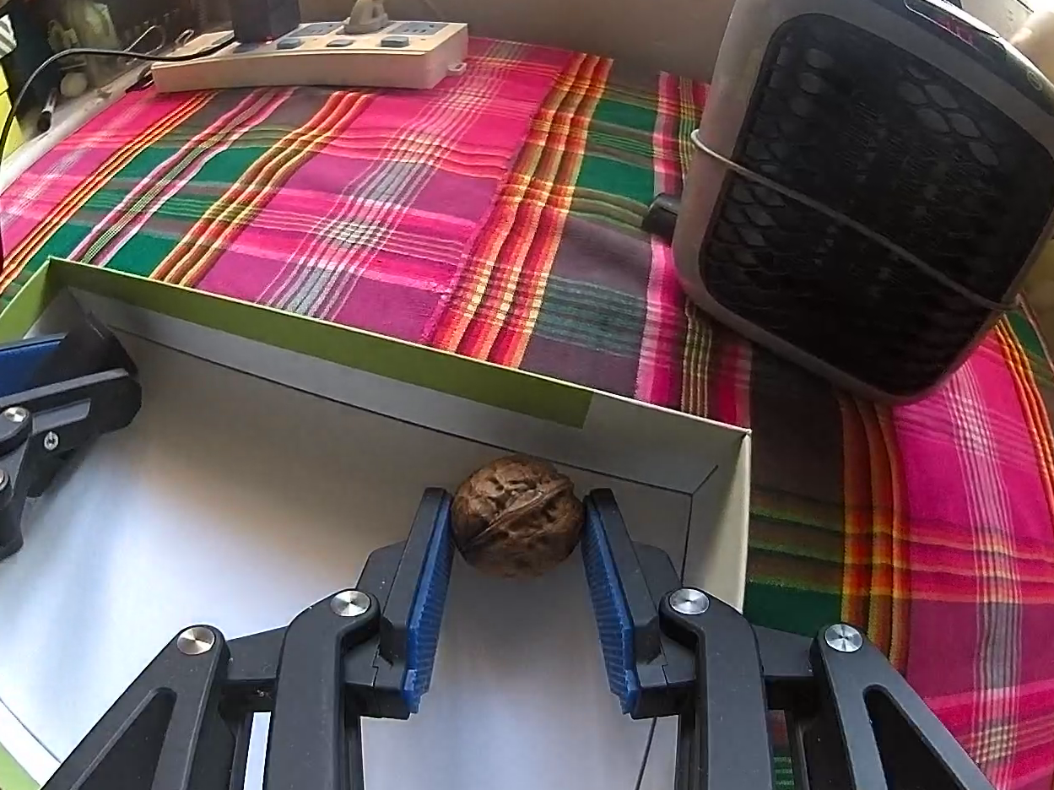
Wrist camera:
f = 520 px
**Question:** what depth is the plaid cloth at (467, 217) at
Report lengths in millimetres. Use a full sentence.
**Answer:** From where the picture was taken, the plaid cloth at (467, 217) is about 204 mm away.

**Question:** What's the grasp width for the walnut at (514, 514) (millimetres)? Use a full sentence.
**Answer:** The walnut at (514, 514) is approximately 29 mm in width.

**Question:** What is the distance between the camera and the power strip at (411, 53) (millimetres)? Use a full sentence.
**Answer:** Relative to the camera, the power strip at (411, 53) sits at a depth of 262 mm.

